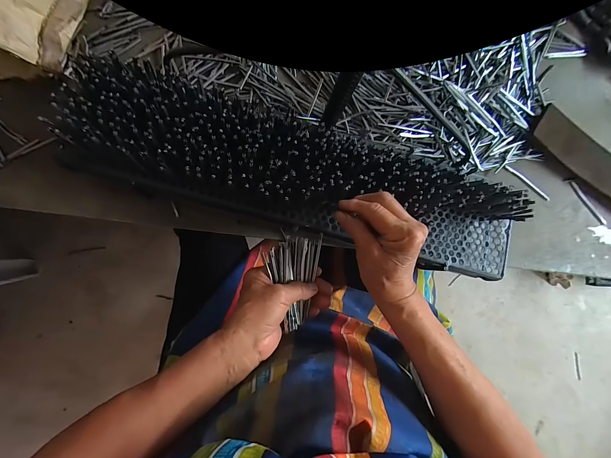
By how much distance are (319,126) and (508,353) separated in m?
1.186

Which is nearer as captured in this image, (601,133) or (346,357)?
(346,357)

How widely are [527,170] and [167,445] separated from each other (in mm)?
679

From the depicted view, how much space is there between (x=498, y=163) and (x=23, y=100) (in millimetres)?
769

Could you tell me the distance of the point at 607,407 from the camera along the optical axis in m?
1.074

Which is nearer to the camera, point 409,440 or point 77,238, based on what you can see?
point 409,440

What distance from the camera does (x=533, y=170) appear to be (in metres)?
0.533

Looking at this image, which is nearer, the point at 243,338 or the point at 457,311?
the point at 243,338

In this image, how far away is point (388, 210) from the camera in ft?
0.948

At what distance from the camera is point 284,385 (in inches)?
10.41

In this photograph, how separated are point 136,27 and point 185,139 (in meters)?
0.282

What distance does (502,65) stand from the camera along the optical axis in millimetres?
516

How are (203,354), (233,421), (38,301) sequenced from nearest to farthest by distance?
(233,421), (203,354), (38,301)

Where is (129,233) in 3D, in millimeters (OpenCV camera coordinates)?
(-523, 13, 846)

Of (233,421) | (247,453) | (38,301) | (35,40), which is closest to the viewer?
(247,453)

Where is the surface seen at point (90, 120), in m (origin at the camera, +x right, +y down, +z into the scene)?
(-0.237, -0.120, 0.315)

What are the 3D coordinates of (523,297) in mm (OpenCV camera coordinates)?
(830, 260, 1078)

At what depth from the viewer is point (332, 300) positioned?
1.343 ft

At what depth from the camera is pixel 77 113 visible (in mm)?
312

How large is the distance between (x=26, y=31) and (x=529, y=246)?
2.734ft

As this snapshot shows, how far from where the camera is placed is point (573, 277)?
3.592 ft

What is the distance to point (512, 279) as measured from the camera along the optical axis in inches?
42.13

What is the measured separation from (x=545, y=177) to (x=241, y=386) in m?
0.624
